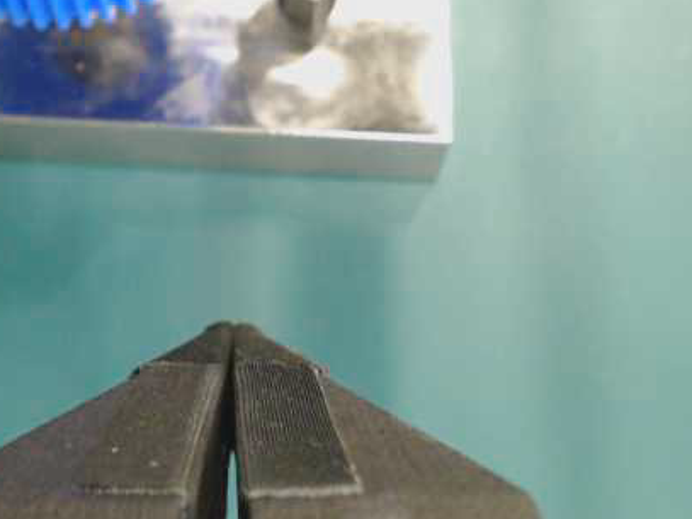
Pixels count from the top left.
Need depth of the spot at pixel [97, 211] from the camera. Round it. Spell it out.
Thirty-three centimetres.
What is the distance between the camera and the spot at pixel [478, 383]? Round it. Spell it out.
Thirty-two centimetres.
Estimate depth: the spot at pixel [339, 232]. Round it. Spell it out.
Thirty-four centimetres.
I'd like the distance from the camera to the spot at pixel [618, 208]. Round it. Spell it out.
Thirty-five centimetres.
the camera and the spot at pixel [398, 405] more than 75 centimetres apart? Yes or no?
No.
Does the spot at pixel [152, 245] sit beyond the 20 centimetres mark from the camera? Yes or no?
Yes.
